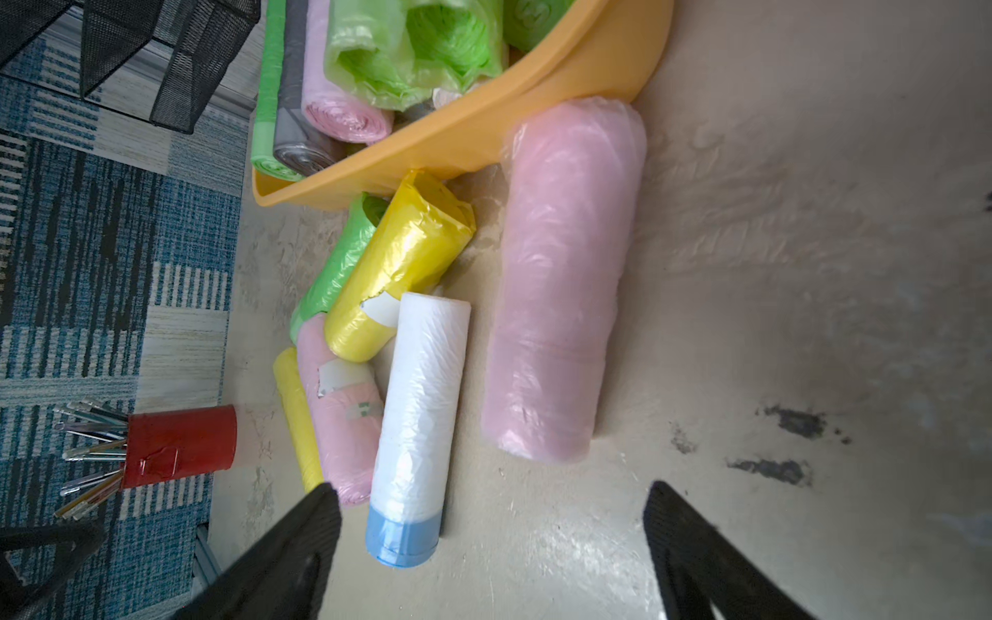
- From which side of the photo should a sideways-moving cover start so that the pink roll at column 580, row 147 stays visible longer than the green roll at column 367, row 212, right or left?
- Left
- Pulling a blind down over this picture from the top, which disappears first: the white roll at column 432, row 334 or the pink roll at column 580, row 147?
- The pink roll
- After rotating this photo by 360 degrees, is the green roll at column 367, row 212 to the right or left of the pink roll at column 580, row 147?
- Left
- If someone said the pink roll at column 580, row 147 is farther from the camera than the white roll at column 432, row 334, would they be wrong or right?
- Wrong
